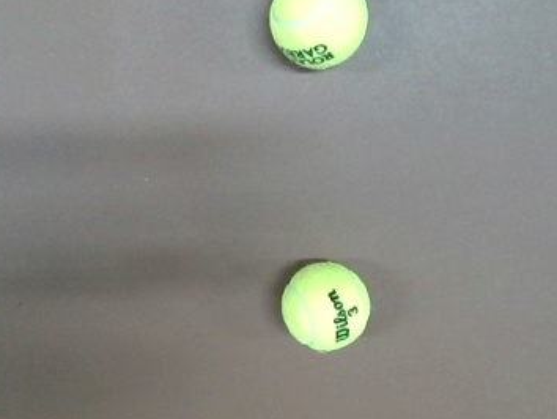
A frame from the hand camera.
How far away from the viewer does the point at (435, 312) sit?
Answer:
515 millimetres
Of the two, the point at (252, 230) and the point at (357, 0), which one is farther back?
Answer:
the point at (252, 230)
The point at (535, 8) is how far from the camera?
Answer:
463 millimetres
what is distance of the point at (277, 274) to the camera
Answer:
505 millimetres
